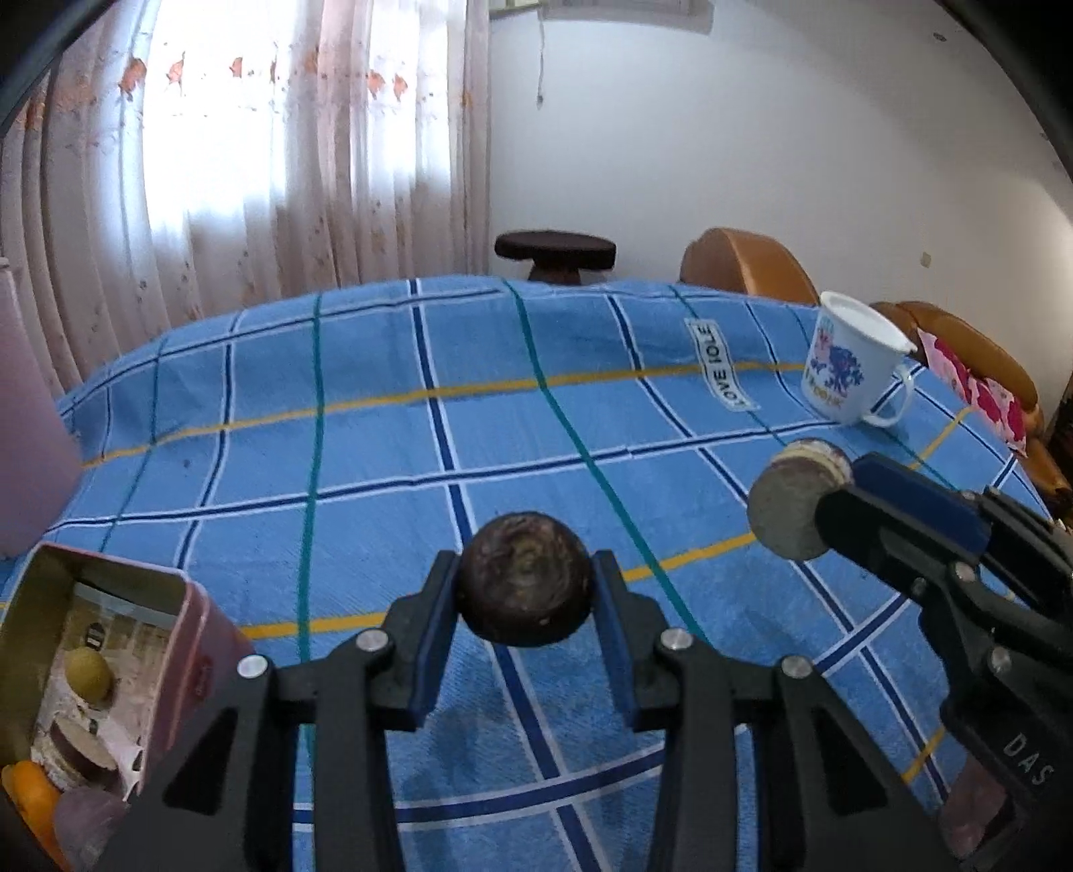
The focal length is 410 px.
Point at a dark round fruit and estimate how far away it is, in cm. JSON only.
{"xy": [523, 591], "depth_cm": 10.2}
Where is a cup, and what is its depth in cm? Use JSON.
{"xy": [855, 355], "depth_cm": 24.7}
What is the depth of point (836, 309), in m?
0.26
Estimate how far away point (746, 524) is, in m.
0.20
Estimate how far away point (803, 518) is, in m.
0.10
